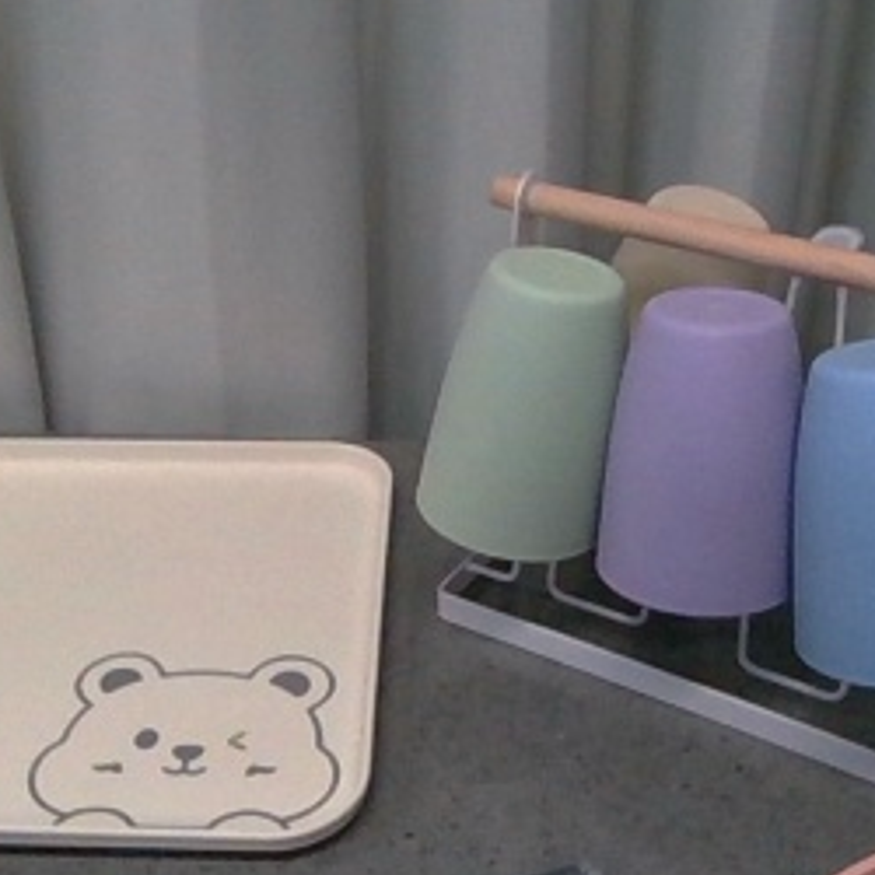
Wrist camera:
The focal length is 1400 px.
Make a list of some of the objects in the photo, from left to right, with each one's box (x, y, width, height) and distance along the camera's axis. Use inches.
- green cup: [416, 245, 210, 319], 21.0 in
- purple cup: [595, 287, 207, 333], 19.7 in

